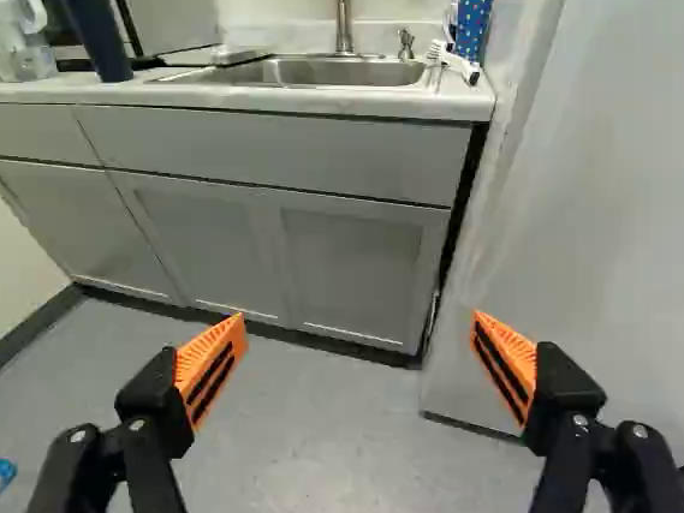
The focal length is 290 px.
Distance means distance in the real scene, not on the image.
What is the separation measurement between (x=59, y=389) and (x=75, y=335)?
0.222 m

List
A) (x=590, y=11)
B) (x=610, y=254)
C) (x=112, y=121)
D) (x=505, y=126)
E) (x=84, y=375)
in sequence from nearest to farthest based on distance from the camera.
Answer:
(x=590, y=11), (x=505, y=126), (x=610, y=254), (x=112, y=121), (x=84, y=375)

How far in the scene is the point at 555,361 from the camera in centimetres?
11.9

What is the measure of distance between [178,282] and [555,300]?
3.553 ft

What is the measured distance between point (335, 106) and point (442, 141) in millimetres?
202

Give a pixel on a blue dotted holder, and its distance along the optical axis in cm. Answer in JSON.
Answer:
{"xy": [474, 23], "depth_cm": 70.4}

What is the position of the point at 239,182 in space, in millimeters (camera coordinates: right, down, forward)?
(-242, -177, 694)

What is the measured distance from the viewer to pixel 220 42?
1.042 metres

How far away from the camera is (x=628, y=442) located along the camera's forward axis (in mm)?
91

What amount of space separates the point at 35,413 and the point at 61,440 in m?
1.215

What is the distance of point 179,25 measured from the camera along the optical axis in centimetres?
88.2

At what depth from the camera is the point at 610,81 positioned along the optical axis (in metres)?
0.275

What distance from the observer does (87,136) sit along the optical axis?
2.386 ft

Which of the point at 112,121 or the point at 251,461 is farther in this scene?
the point at 251,461

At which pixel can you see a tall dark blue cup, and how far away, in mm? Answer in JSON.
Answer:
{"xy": [96, 31], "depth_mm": 593}

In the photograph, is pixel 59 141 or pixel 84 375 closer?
pixel 59 141

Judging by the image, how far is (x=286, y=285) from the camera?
2.892ft

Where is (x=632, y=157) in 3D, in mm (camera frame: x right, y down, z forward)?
(350, -119, 320)

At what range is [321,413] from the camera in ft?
2.781

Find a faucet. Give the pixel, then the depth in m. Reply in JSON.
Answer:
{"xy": [343, 11], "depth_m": 0.819}
